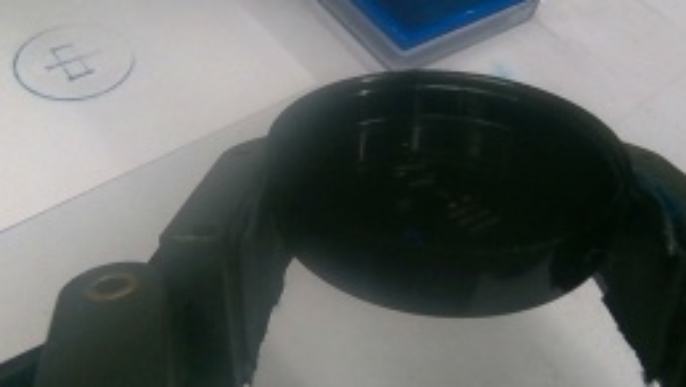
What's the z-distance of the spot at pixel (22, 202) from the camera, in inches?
Around 7.0 in.

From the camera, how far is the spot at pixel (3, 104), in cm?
Around 19.6 cm.

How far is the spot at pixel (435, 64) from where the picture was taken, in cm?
Around 23.6 cm.

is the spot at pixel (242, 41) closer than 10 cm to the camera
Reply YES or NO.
NO.

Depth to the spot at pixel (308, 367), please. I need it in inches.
Around 6.3 in.

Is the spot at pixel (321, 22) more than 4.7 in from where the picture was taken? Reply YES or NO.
YES.

